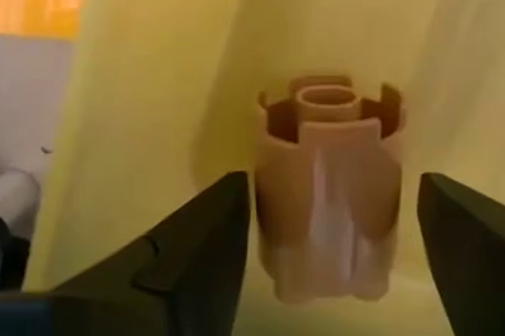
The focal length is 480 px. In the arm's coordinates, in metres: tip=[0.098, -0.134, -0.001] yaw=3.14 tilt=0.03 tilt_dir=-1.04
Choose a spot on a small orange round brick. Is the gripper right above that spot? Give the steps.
Small orange round brick: at (329, 191)
Going straight down, the gripper lands at: (339, 197)
Error right in the picture: about -0.003 m
Error up in the picture: about 0.009 m
Picture right, in the arm's axes = (cos(yaw), sin(yaw)) = (cos(3.14), sin(3.14)) = (-1.000, 0.002)
Picture up, in the arm's axes = (-sin(yaw), cos(yaw)) = (-0.002, -1.000)
Move = error right * picture right + error up * picture up = -0.003 * (-1.000, 0.002) + 0.009 * (-0.002, -1.000) = (0.003, -0.009) m
New position = tip + move = (0.098, -0.134) + (0.003, -0.009) = (0.101, -0.143) m
Distance to move = sqrt(0.003^2 + (-0.009)^2) = 0.009 m
Lined up (within 0.02 m)? 0.009 < 0.02, so yes
